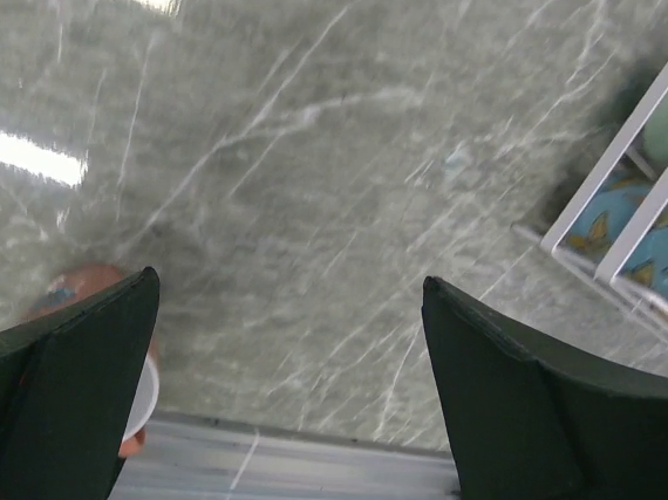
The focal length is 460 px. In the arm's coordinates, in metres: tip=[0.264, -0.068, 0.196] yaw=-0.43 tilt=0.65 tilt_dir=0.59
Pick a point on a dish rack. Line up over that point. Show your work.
Dish rack: pixel (626, 295)
Spot straight below the gripper: (201, 169)
Offset right in the picture ≈ 0.290 m
Offset up in the picture ≈ -0.093 m
Picture right, in the arm's axes = (cos(yaw), sin(yaw)) = (cos(-0.43), sin(-0.43)) = (0.909, -0.417)
Picture up, in the arm's axes = (-sin(yaw), cos(yaw)) = (0.417, 0.909)
Move = offset right · picture right + offset up · picture up = 0.290 · (0.909, -0.417) + (-0.093) · (0.417, 0.909) = (0.225, -0.205) m
Target = tip + move = (0.264, -0.068) + (0.225, -0.205) = (0.489, -0.273) m
Distance to move = √(0.225² + (-0.205)²) = 0.304 m
Lined up to begin with (within 0.02 m)? 0.304 ≥ 0.02, so no
